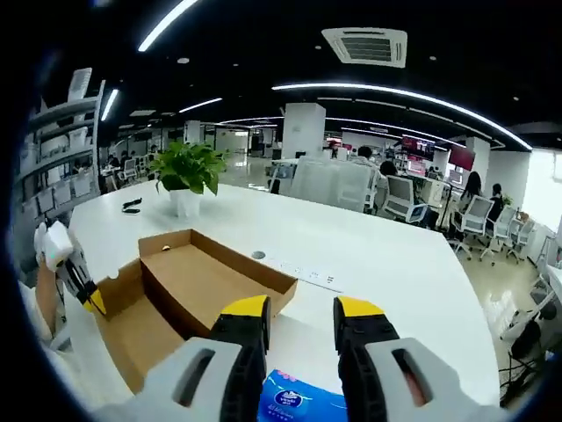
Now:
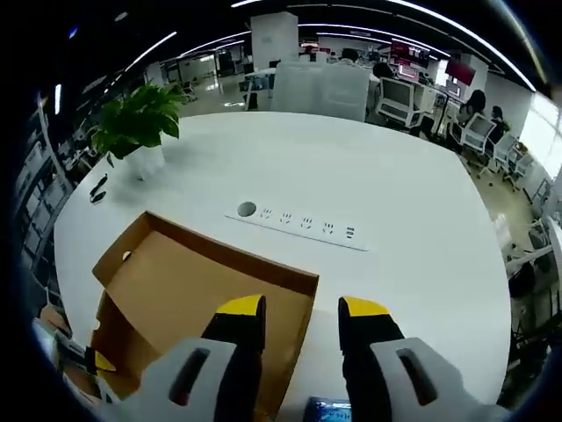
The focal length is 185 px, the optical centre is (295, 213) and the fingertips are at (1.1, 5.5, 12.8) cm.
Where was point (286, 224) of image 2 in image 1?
[284, 268]
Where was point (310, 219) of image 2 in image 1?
[302, 268]
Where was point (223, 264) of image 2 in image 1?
[242, 273]
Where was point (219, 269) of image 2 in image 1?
[238, 276]
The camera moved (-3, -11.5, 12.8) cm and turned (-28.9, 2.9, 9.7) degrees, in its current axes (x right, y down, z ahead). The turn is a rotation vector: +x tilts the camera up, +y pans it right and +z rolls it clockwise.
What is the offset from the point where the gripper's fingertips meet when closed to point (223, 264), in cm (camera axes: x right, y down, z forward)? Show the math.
Same point in image 1: (242, 273)
Lens distortion: small
Corrected for the turn = (242, 273) rotated by (28.9, -2.9, -9.7) degrees = (237, 187)
Parallax in y = 187 - 264 = -77 px
Pixels from centre = 187 - 213 = -26 px
Depth = (focal length * move down - pixels from centre * move ahead) / parallax = (185 * (-11.5) - (-26) * 12.8) / (-77) = (-2127.5 - (-332.8)) / (-77) = -1794.7 / (-77) = 23.3 cm
Right of the camera: about -9.9 cm
Down from the camera: about 6.9 cm
From the fingertips = (right, down, depth) - fingertips = (-9.9, 6.9, 23.3) - (1.1, 5.5, 12.8) = (-11.0, 1.4, 10.5) cm
If I closed now, would that point be between the fingertips? no
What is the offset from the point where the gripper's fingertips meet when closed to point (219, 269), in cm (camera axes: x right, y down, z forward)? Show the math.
Same point in image 1: (238, 276)
Lens distortion: small
Corrected for the turn = (238, 276) rotated by (28.9, -2.9, -9.7) degrees = (234, 190)
Parallax in y = 190 - 269 = -79 px
Pixels from centre = 190 - 213 = -23 px
Depth = (focal length * move down - pixels from centre * move ahead) / parallax = (185 * (-11.5) - (-23) * 12.8) / (-79) = (-2127.5 - (-294.4)) / (-79) = -1833.1 / (-79) = 23.2 cm
Right of the camera: about -10.5 cm
Down from the camera: about 7.7 cm
From the fingertips = (right, down, depth) - fingertips = (-10.5, 7.7, 23.2) - (1.1, 5.5, 12.8) = (-11.6, 2.2, 10.4) cm
If I closed now, would that point be between the fingertips? no
